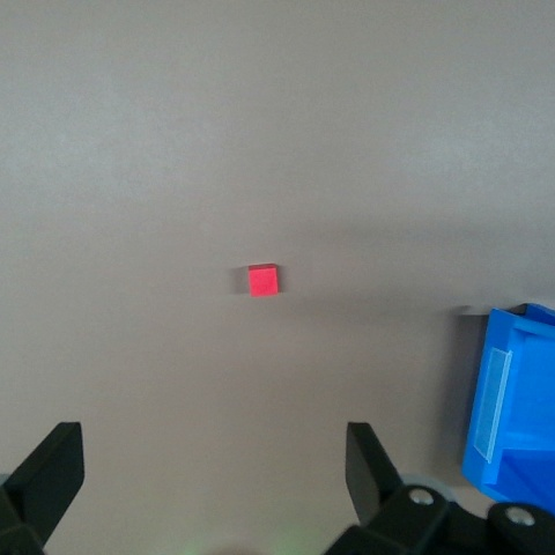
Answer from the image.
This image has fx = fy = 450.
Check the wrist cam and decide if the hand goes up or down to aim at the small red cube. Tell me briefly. The gripper should go up.
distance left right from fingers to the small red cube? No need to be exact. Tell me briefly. Close to 3cm right.
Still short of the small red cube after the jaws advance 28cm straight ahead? Yes.
